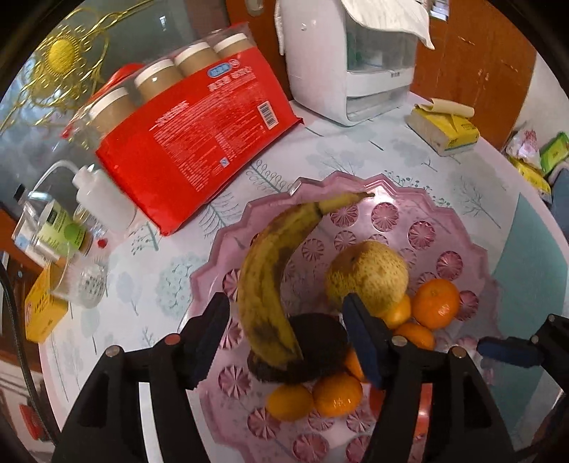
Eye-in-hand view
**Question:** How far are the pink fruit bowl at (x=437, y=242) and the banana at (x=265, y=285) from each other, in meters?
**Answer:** ~0.168 m

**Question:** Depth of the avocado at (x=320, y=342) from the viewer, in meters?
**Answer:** ~0.143 m

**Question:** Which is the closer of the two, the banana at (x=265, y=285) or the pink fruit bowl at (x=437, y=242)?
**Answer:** the banana

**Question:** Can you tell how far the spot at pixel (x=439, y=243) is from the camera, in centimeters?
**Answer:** ~17.4 cm

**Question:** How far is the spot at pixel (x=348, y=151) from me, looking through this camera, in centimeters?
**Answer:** ~31.2 cm

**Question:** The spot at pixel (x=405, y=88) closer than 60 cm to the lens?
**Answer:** yep

